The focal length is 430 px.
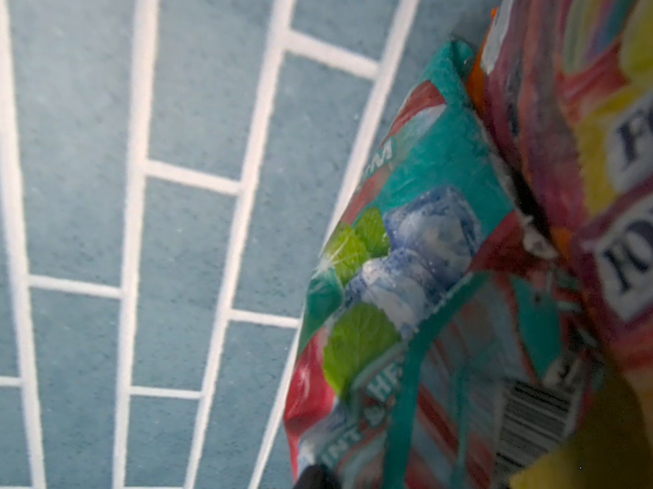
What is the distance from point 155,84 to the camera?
16.3 cm

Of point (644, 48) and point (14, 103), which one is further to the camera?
point (14, 103)

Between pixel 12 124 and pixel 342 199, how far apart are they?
0.394ft

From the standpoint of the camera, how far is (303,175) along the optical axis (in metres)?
0.18

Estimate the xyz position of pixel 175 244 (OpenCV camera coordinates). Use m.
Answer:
(-0.063, 0.000, 0.200)

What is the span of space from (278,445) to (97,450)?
10.3cm

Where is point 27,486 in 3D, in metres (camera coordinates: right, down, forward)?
(-0.175, 0.136, 0.290)

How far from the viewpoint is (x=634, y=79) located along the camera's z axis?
0.06 m

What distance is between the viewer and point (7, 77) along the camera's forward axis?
0.531ft

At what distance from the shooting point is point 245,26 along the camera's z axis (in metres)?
0.15

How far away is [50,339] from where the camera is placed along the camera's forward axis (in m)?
0.23

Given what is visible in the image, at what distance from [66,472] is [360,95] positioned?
10.76 inches

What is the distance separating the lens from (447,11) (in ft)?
0.49

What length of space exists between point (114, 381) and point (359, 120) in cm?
18.2

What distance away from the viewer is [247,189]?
18.6 cm

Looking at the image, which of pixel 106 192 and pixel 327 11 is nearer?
pixel 327 11

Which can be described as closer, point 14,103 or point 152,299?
point 14,103
